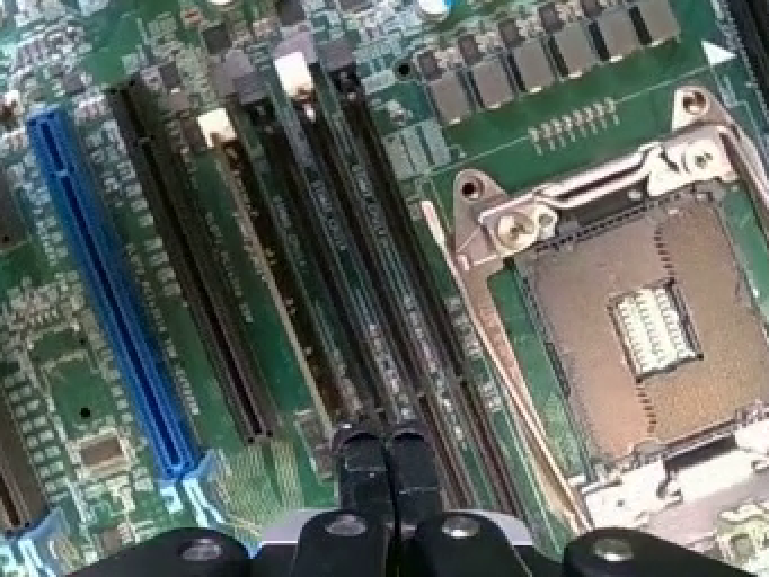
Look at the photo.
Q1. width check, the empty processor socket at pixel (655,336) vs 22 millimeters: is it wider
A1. yes

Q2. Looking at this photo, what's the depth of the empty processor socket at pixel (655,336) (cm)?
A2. 21.1 centimeters

